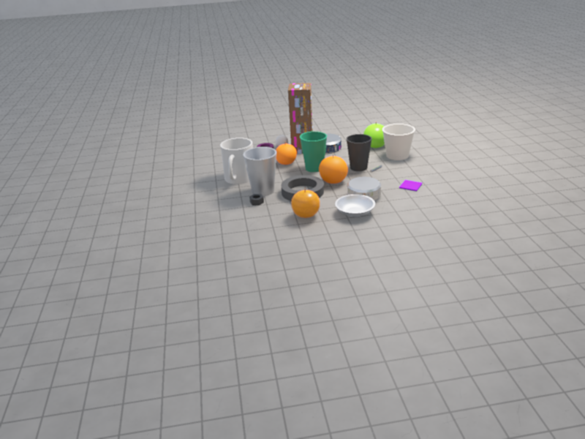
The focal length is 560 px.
**Question:** Depth of the spot at (337, 410) from the viewer (feet)? Format: JSON
**Answer:** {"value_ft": 2.7}

**Question:** Work out how far the box located at (300, 113) is from the camera's viewpoint. Measure in feet. Format: JSON
**Answer:** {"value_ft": 5.3}

**Question:** please estimate depth for the can located at (365, 187)
Measure in feet. Format: JSON
**Answer:** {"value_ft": 4.5}

**Question:** The cup located at (358, 151) from the spot at (256, 199), distance (feet)? Format: JSON
**Answer:** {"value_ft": 1.1}

**Question:** How far is the spot at (337, 410) away from the spot at (159, 254) (feet)? Format: JSON
**Answer:** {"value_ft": 1.9}

**Question:** What's the depth to the bowl located at (355, 205) (feet)? Format: JSON
**Answer:** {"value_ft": 4.5}

**Question:** farther from camera: the cup located at (358, 151) or the spot at (159, 254)? Format: JSON
**Answer:** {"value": "cup located at (358, 151)"}

**Question:** What is the distance between the camera and the spot at (400, 230) (feet)? Format: JSON
**Answer:** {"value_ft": 4.1}

